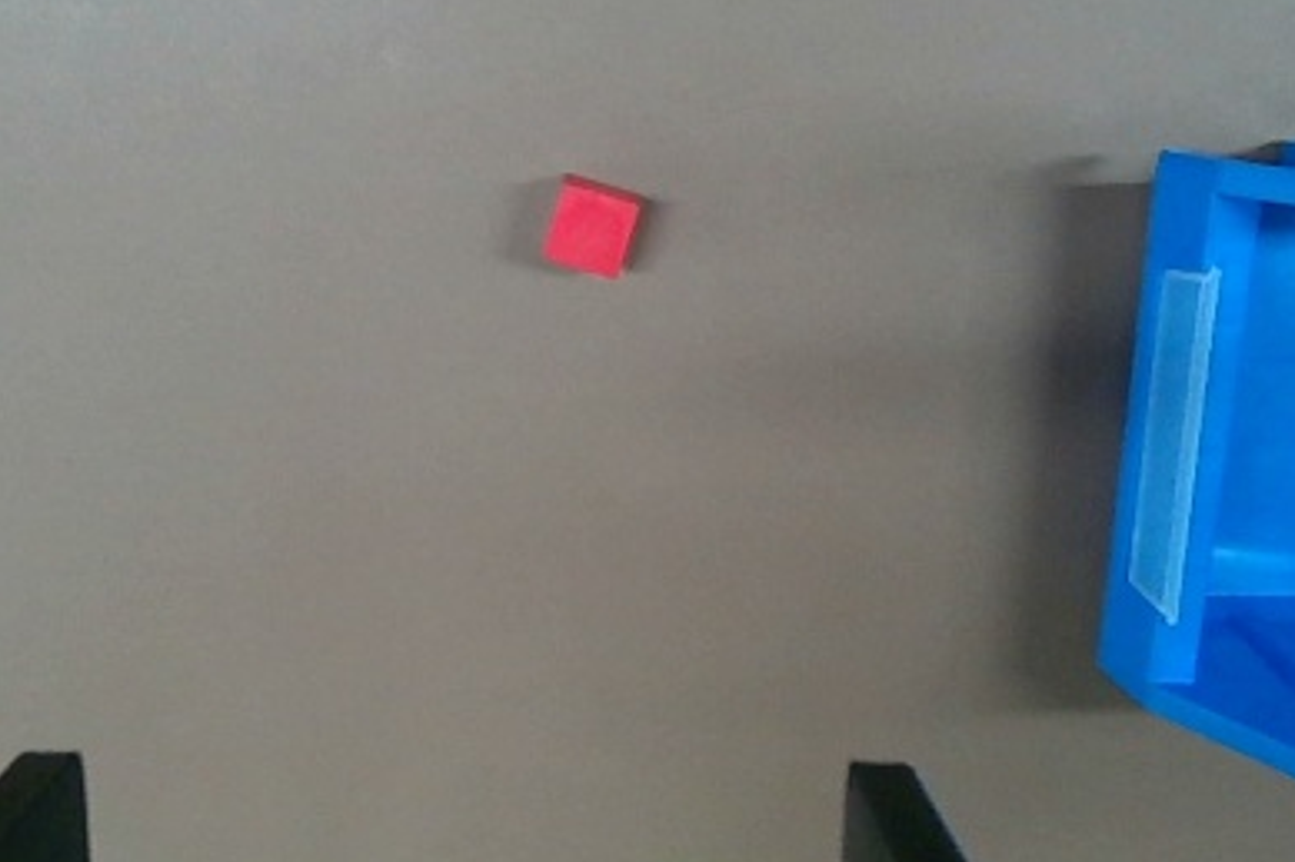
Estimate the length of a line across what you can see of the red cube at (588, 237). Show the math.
True size ~ 4.0 cm
Endpoints: (577, 271), (604, 189)
Apparent size = sqrt((604 - 577)**2 + (271 - 189)**2) = 86 px
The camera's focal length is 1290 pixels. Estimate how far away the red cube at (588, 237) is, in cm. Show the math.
Depth = focal length * true size / apparent size = 1290 * 4.0 / 86 = 60.0 cm
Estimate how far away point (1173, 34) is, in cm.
57.1
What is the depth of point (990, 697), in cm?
65.0
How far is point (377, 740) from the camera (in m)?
0.675
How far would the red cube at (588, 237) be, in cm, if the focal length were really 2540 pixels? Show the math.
Depth = focal length * true size / apparent size = 2540 * 4.0 / 86 = 118.1 cm
